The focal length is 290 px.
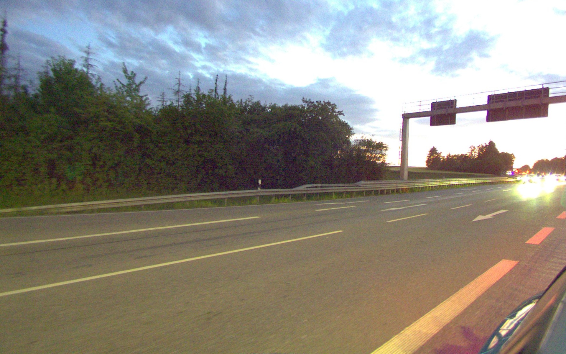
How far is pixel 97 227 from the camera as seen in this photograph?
8.05 m

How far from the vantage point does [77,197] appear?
1416 centimetres

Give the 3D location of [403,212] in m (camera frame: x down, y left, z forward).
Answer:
(1.49, -4.93, 11.58)

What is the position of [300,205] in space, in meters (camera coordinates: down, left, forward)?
(1.52, -1.03, 14.34)

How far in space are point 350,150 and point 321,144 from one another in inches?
203

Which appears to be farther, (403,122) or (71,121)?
(403,122)

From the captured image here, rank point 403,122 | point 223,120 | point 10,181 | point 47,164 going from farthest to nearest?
point 403,122, point 223,120, point 47,164, point 10,181

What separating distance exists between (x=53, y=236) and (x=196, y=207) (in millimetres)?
6654

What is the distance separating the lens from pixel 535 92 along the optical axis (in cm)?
2318

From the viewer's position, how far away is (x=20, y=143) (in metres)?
13.6

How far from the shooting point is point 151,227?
8.29 meters

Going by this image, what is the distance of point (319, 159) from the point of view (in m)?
24.6

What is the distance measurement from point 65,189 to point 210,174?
7.75 metres

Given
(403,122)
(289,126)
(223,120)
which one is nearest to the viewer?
(223,120)

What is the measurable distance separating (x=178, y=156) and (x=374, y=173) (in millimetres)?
20451

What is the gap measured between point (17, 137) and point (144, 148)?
224 inches

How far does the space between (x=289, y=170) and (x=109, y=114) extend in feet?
40.5

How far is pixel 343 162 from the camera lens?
91.7 ft

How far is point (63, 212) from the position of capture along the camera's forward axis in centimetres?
1119

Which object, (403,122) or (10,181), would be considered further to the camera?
(403,122)

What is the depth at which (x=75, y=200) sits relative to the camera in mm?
13830

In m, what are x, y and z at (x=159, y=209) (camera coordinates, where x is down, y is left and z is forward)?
(1.53, 5.35, 13.03)
